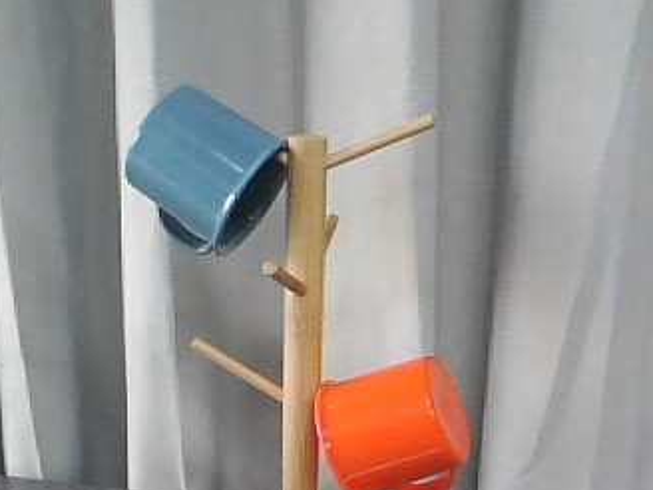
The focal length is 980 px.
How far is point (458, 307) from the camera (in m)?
0.68
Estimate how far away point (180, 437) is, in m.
0.74
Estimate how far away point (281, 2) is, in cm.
65.7
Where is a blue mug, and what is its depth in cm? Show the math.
Pixel: (208, 166)
Endpoints: (138, 134), (264, 210)
Size in the image = √((264 - 138)² + (210 - 134)²) = 147 px
Physical size ≈ 8.1 cm
Distance from the camera = focal length × physical size / size in the image = 980 × 8.1 / 147 = 54.0 cm
